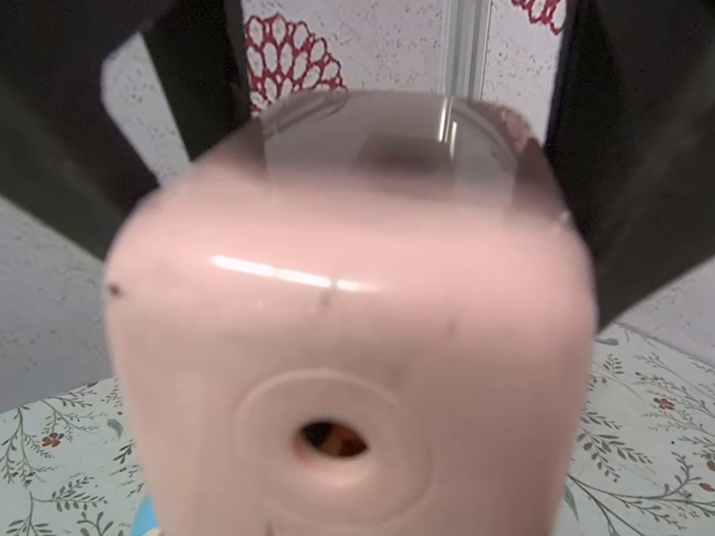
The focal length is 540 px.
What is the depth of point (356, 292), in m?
0.05
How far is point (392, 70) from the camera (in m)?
0.60
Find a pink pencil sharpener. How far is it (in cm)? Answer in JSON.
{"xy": [353, 307], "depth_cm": 5.0}
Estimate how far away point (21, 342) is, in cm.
45.1
